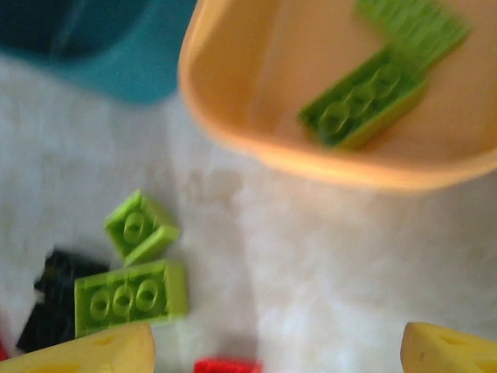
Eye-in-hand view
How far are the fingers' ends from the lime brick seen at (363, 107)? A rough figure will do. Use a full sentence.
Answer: The Euclidean distance from the gripper fingertips to the lime brick seen at (363, 107) is 13 cm.
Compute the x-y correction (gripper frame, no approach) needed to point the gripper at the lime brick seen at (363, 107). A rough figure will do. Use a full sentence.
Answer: In the gripper's own frame, pointing the fingers straight at the lime brick seen at (363, 107) calls for a shift of 5 cm to the right and 4 cm up.
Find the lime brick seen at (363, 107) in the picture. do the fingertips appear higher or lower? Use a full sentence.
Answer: The fingertips are lower in the picture.
